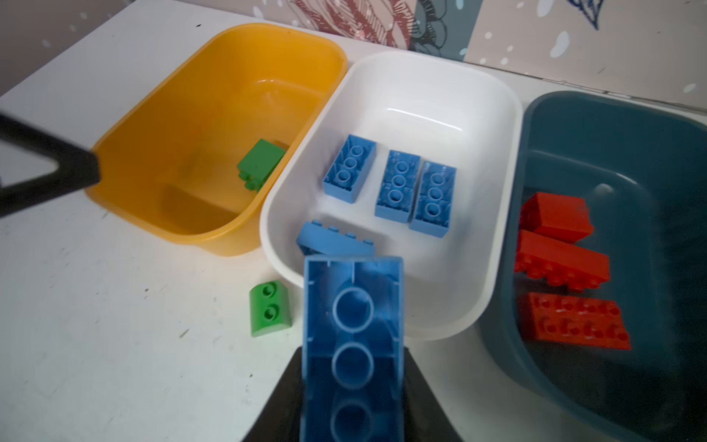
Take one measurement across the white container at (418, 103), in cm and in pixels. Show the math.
True size ≈ 16.4 cm
Edge pixels: (304, 138), (503, 232)
Size in pixels = sqrt((503 - 304)^2 + (232 - 138)^2) = 220 px
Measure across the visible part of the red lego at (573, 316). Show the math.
True size ≈ 3.3 cm
Edge pixels: (571, 343), (576, 296)
Size in pixels = sqrt((576 - 571)^2 + (343 - 296)^2) = 47 px
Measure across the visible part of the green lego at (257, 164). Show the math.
True size ≈ 4.4 cm
Edge pixels: (245, 182), (272, 143)
Size in pixels = sqrt((272 - 245)^2 + (182 - 143)^2) = 47 px
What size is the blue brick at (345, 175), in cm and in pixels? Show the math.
True size ≈ 6.7 cm
Edge pixels: (336, 197), (363, 138)
Size in pixels = sqrt((363 - 336)^2 + (197 - 138)^2) = 65 px
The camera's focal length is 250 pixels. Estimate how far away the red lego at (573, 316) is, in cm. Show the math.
Depth = focal length * true size / size in pixels = 250 * 3.3 / 47 = 17.6 cm
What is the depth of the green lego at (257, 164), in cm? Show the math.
Depth = focal length * true size / size in pixels = 250 * 4.4 / 47 = 23.4 cm
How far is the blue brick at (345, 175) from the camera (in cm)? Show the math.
Depth = focal length * true size / size in pixels = 250 * 6.7 / 65 = 25.8 cm
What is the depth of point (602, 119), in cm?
22.9
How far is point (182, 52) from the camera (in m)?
0.38
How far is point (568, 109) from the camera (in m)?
0.23
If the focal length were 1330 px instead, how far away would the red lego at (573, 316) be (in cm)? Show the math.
Depth = focal length * true size / size in pixels = 1330 * 3.3 / 47 = 93.4 cm
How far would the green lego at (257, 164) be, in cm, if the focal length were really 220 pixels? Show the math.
Depth = focal length * true size / size in pixels = 220 * 4.4 / 47 = 20.6 cm
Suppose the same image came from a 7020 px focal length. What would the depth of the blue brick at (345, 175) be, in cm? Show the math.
Depth = focal length * true size / size in pixels = 7020 * 6.7 / 65 = 723.6 cm
